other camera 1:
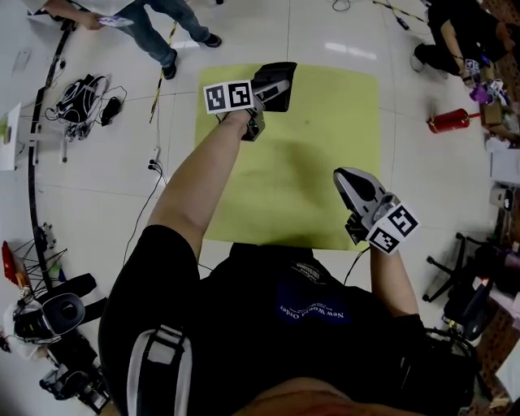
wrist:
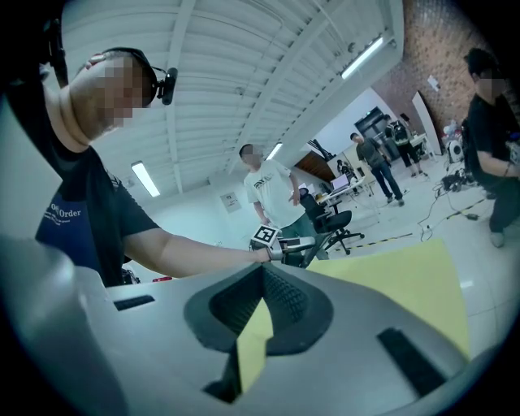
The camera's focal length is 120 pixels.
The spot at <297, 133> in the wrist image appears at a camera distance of 11ft.
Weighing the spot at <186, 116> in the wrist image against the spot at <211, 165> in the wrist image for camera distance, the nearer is the spot at <186, 116> in the wrist image.
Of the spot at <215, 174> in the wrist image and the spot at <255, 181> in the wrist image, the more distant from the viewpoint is the spot at <215, 174> in the wrist image.
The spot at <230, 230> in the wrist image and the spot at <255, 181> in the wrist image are 8ft apart.
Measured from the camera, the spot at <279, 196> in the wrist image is 4ft away.
